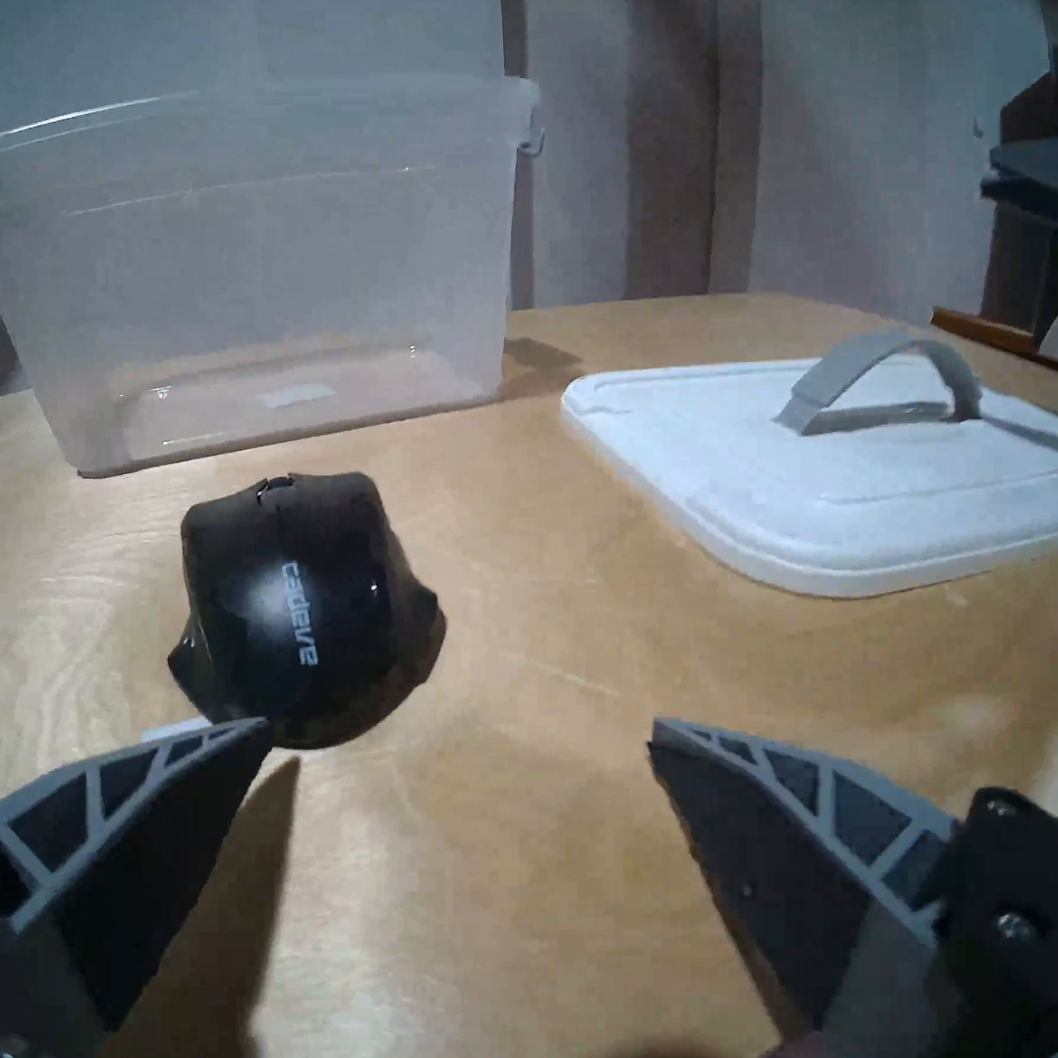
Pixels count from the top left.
Suppose the photo fades out column by column, beginning on the left. Is the handle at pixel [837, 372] gone before the middle of the picture? no
Reading across the image the way English is read, which one comes later, the black mouse or the handle? the handle
If the robot visits the lid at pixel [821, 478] first and then the black mouse, which way does it travel between them, left or right? left
Scanning the photo from top to bottom, which of the black mouse or the handle would you reach first? the handle
If the storage container at pixel [274, 262] gets towed away from the middle of the image, which side goes last, left or right? right
Which half of the picture would contain the lid, left or right, after a flip that keeps the top and bottom edges where they are? left
